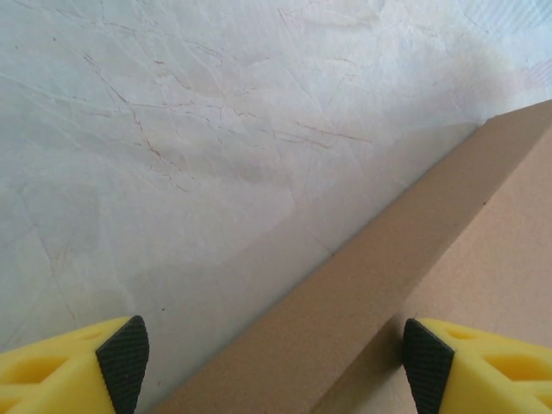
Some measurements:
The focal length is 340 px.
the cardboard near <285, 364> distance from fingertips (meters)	0.013
